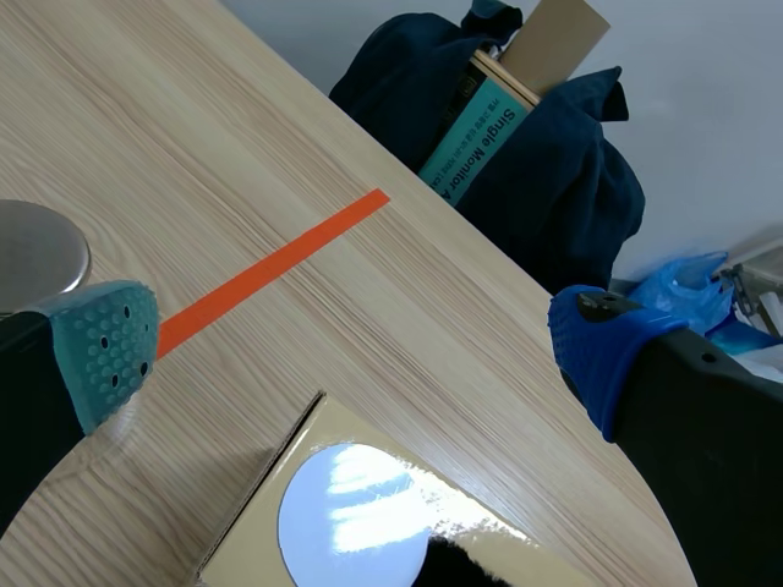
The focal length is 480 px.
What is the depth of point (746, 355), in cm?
190.9
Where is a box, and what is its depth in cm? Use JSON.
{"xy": [496, 94], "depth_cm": 54.0}
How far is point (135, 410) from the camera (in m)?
0.295
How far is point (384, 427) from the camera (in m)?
0.360
